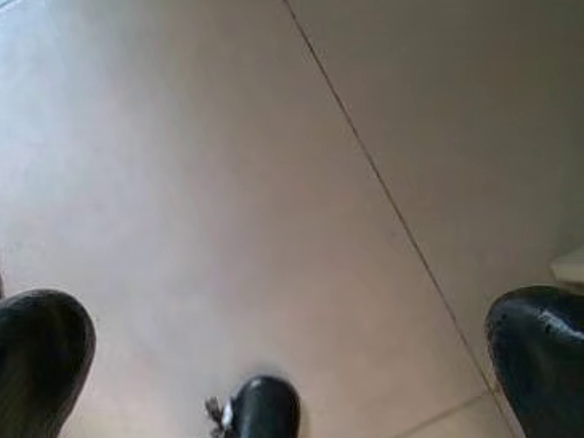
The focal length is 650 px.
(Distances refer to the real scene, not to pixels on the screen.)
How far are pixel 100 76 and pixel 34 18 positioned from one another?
89 millimetres

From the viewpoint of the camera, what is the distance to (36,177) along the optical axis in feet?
2.074

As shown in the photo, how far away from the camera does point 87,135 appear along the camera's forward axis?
25.15 inches

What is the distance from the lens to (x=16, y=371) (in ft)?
0.242

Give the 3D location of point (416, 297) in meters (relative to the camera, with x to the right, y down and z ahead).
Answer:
(0.120, 0.078, 0.644)

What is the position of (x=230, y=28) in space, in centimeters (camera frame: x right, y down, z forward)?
(-6.2, -18.6, 64.6)

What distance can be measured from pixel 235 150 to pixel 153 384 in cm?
24.3

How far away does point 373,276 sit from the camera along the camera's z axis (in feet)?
2.099

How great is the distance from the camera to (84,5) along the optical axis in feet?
2.121

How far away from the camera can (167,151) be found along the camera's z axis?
2.093 ft

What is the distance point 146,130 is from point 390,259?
0.889ft

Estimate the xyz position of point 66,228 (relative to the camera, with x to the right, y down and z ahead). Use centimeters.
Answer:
(-22.2, 0.9, 62.4)

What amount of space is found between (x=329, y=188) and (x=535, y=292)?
548mm

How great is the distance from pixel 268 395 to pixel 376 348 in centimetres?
11.5

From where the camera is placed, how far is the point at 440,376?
0.628m

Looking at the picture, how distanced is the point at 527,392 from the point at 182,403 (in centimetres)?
56.8

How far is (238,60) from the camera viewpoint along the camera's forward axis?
0.643 metres

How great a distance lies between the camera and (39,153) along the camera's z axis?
2.091 feet
